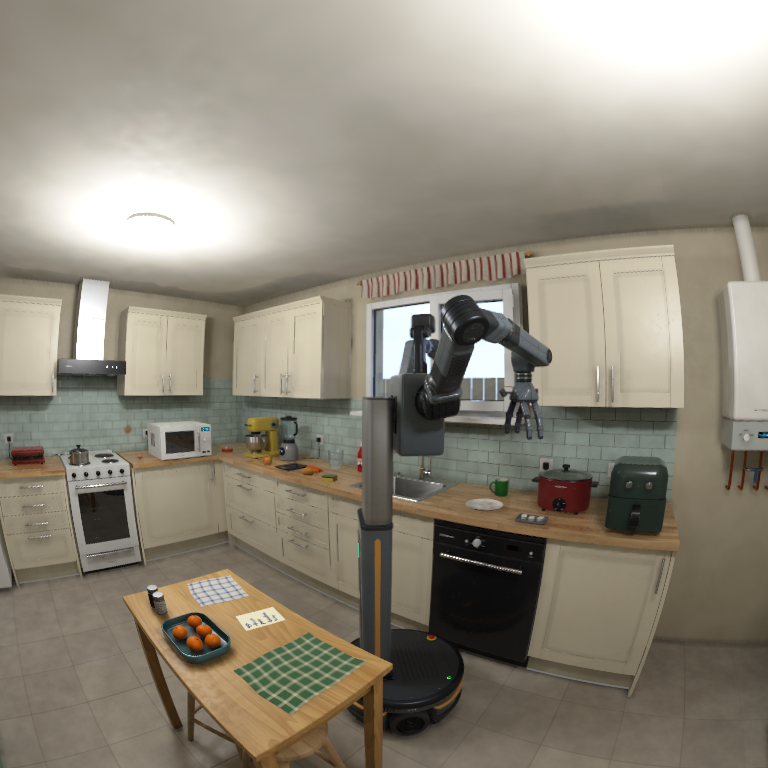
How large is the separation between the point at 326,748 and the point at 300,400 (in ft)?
9.382

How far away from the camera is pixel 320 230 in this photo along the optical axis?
2076mm

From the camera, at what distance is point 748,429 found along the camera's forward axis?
3.949 feet

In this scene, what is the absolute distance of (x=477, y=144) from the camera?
1.205m

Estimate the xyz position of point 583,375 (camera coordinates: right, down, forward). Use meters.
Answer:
(0.977, -0.042, 1.711)

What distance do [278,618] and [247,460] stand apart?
2.120 metres

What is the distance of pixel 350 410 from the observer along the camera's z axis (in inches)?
121.00

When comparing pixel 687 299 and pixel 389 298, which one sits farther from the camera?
pixel 389 298

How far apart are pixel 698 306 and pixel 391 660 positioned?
2393mm

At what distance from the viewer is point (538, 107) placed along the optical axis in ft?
3.092

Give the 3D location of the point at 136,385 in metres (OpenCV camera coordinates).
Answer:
(-2.154, 0.013, 2.872)

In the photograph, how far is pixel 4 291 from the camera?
6.704 feet

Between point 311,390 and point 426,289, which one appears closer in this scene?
point 426,289

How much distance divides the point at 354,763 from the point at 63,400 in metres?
3.398

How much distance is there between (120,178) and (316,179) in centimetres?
89.4

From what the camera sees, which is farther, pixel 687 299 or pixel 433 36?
pixel 687 299

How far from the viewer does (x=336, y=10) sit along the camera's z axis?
606mm

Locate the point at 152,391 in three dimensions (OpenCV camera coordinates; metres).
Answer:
(-2.054, 0.067, 2.989)

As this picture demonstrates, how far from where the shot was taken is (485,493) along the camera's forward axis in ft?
7.136

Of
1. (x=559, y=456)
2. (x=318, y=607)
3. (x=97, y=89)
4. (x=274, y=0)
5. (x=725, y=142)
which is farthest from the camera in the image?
(x=318, y=607)

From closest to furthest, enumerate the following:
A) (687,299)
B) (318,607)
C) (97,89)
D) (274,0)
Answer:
1. (274,0)
2. (97,89)
3. (687,299)
4. (318,607)

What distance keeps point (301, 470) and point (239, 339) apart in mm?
1539

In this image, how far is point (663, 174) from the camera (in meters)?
1.147
